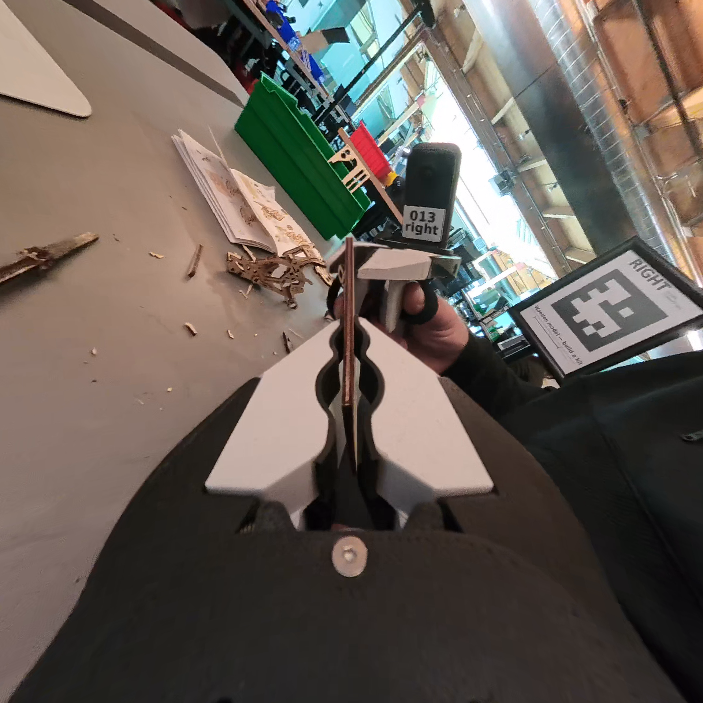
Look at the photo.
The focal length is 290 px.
How far does the spot at pixel (301, 484) lie from the point of view of this shot?
6.8 cm.
Which one is deeper in the image, the spot at pixel (205, 173) or the spot at pixel (29, 125)?
The spot at pixel (205, 173) is the farther one.
dist the spot at pixel (301, 484) to the spot at pixel (630, 164)?
Best guess: 447.6 cm.
